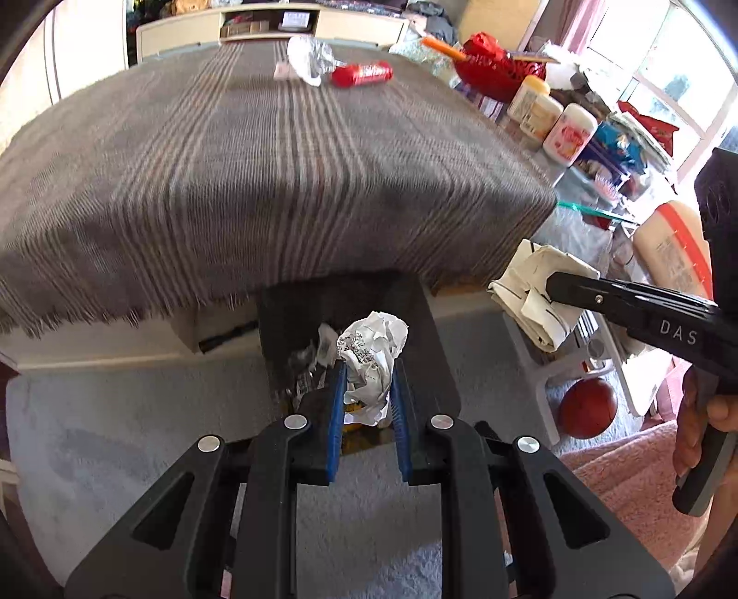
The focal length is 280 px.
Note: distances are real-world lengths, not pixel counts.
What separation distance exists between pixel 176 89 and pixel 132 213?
232mm

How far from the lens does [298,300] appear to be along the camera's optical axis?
0.31 metres

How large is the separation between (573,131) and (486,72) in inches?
8.35

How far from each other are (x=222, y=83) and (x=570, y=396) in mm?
854

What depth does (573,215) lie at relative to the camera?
1.186ft

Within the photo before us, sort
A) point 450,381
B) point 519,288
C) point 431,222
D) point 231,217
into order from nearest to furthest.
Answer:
point 519,288
point 231,217
point 431,222
point 450,381

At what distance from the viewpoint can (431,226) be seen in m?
0.25

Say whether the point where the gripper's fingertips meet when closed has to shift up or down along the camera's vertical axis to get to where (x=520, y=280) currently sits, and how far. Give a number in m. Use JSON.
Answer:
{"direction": "up", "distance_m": 0.045}

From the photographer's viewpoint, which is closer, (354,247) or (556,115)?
(354,247)

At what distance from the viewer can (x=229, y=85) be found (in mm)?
231

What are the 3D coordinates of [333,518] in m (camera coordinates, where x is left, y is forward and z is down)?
(0.060, 0.364, 0.369)

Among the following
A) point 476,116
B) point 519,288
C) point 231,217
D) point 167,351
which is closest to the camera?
point 519,288

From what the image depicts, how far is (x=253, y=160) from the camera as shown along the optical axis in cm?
16.7

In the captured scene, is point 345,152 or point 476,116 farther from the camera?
point 476,116

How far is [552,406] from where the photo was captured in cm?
55.1

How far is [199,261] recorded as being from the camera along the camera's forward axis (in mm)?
196

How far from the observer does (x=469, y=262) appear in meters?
0.33

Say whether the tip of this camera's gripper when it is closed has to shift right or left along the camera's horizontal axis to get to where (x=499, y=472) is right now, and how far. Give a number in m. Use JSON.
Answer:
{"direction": "right", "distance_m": 0.035}

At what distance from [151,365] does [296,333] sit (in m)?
0.29

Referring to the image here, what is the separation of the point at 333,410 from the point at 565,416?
0.67m

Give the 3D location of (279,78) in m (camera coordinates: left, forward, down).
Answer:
(0.112, 0.260, -0.270)

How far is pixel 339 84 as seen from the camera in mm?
266

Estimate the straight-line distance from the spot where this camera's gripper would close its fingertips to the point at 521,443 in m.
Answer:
0.08

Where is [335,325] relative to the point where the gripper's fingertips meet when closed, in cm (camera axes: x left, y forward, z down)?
(5.1, 29.0, 0.8)

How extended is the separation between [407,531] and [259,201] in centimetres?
54.2

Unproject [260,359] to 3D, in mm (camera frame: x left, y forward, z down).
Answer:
(191, 461, 108)

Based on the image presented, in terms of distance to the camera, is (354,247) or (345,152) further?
(354,247)
